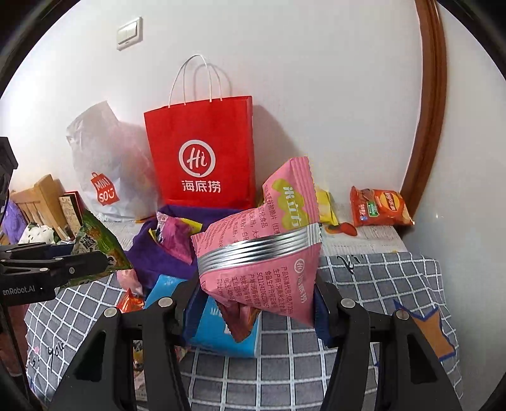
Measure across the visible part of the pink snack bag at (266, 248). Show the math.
Physical span ≈ 5.5 cm
Edge pixels: (198, 263), (319, 238)
Apparent span = √((319 − 198)² + (263 − 238)²) = 124 px
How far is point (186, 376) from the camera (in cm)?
17.8
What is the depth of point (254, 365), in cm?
19.9
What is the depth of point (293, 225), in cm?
7.7
